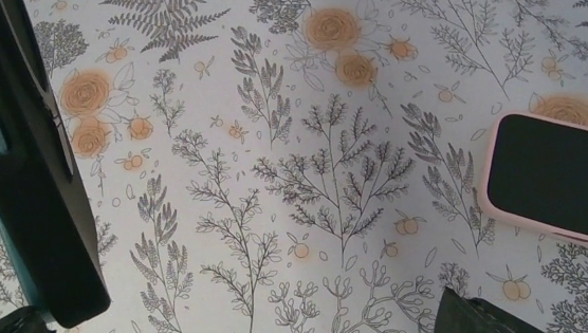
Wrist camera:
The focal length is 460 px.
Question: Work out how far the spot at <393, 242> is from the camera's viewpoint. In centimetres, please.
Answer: 29 cm

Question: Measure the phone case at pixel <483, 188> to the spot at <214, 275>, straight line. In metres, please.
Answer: 0.17 m

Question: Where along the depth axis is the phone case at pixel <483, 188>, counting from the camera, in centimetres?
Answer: 29 cm

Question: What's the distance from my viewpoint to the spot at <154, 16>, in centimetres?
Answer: 36 cm

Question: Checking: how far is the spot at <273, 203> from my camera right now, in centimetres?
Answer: 30 cm

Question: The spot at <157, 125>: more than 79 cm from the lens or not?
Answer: no

